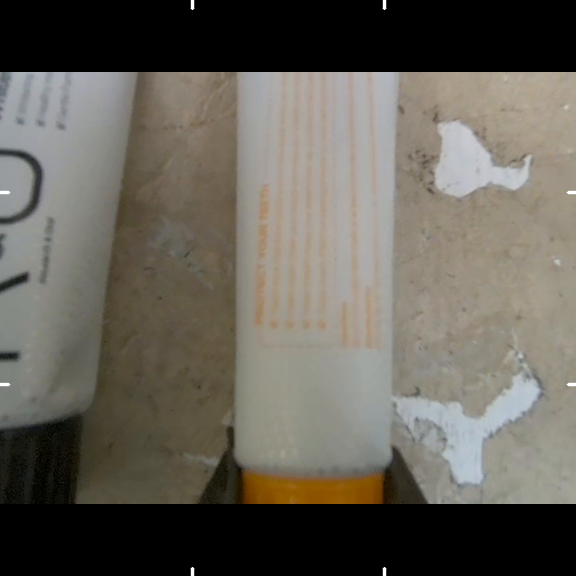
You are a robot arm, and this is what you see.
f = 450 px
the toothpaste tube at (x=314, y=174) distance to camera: 8.9 cm
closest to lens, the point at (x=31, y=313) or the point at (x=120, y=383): The point at (x=31, y=313)
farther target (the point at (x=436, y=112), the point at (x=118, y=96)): The point at (x=436, y=112)
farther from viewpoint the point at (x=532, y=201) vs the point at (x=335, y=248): The point at (x=532, y=201)
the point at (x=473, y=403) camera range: 11.9 cm
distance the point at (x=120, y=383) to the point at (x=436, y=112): 10.5 cm
